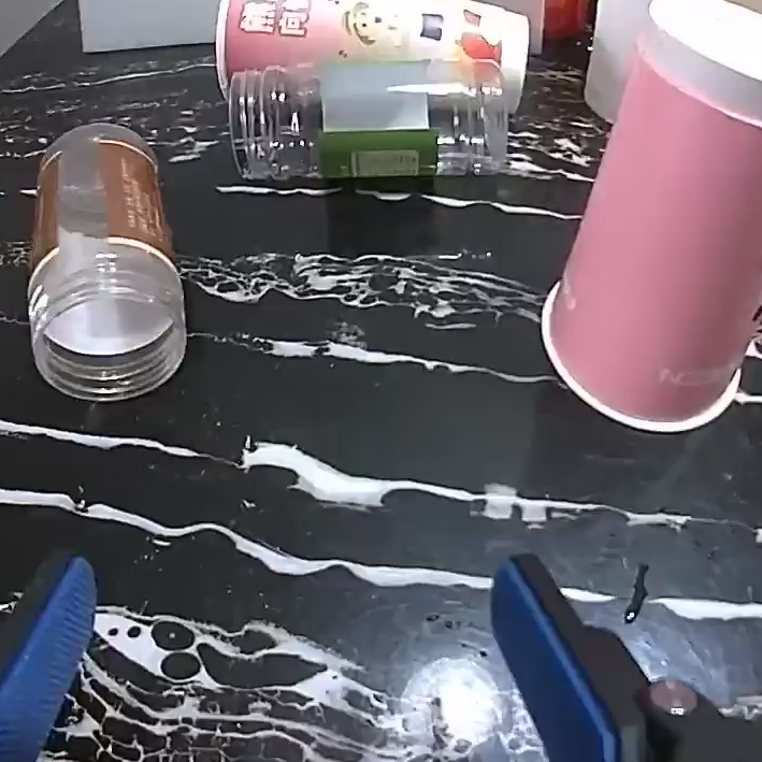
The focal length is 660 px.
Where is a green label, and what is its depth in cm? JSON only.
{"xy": [346, 152], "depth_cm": 29.2}
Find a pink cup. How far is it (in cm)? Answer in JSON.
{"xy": [650, 316], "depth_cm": 19.1}
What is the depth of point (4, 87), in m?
0.466
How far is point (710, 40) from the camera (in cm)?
13.3
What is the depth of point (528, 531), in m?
0.207
